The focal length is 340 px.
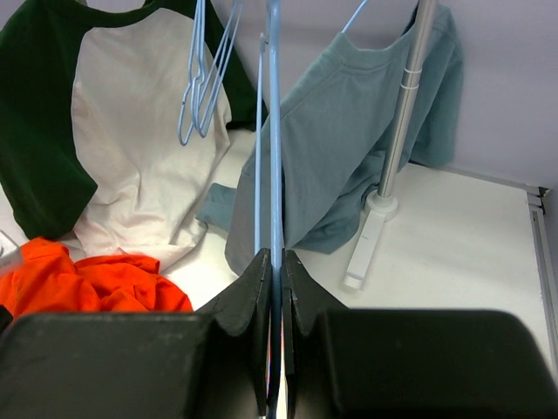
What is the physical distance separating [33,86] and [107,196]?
20.6 cm

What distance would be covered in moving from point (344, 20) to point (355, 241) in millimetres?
384

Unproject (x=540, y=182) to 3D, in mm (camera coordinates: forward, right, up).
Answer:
(687, 535, 51)

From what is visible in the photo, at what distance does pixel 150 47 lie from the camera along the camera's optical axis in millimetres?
588

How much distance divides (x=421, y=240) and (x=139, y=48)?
0.586 metres

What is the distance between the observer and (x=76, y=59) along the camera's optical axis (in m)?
0.497

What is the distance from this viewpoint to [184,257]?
1.889ft

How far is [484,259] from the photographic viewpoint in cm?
57.6

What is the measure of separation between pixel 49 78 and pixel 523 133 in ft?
2.610

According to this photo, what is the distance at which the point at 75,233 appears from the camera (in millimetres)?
590

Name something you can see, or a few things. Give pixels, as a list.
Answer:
- hanger [276,131]

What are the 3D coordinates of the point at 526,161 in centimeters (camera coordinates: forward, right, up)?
(66.5, 49.0, 9.2)

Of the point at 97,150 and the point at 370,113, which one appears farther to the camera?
the point at 97,150

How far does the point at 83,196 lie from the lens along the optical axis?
1.826 ft

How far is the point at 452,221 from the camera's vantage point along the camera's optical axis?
0.628 metres

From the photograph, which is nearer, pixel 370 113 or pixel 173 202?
pixel 370 113

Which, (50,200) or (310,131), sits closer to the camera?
(310,131)

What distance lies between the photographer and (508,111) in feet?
1.994
